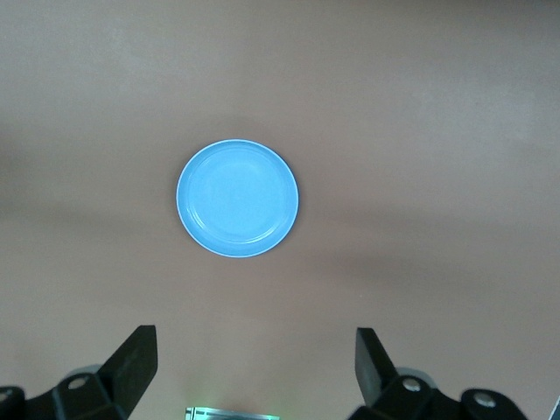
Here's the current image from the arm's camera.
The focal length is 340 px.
How far is the surface at (35, 149) to the surface at (496, 296)? Give it in cm.
=> About 85.4 centimeters
Which is the far one, the surface at (62, 77) or the surface at (298, 362)?
=> The surface at (298, 362)
Distance from the surface at (62, 77) to the surface at (512, 320)? Give it in cm.
=> About 89.9 centimeters
Which one is closer up, the surface at (35, 149) or the surface at (496, 296)?
=> The surface at (35, 149)
Which is at less depth: the surface at (182, 192) or the surface at (512, 320)?
=> The surface at (182, 192)
Tell me the distance from the camera to the surface at (167, 303). Give it in cm.
=> About 62.1 centimeters
